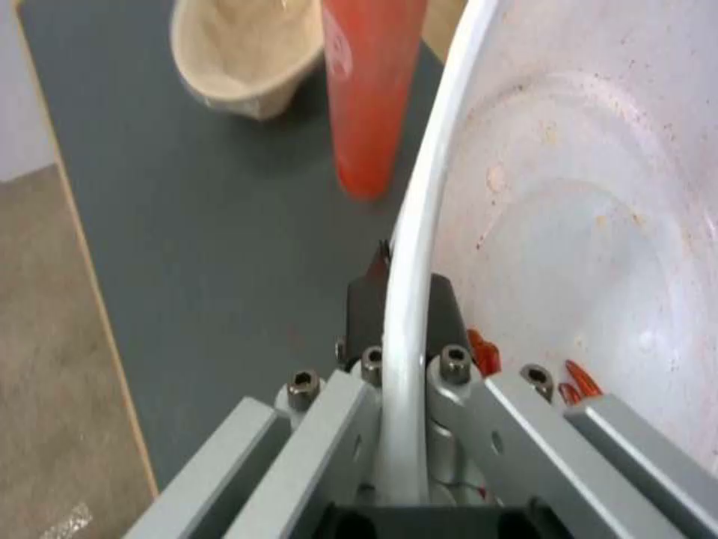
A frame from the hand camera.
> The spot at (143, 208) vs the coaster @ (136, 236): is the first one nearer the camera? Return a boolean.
I can't answer that: there isn't a coaster in the photo.
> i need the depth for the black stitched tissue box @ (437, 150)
I don't see any black stitched tissue box in this image.
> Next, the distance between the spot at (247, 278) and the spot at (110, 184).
16.4 centimetres
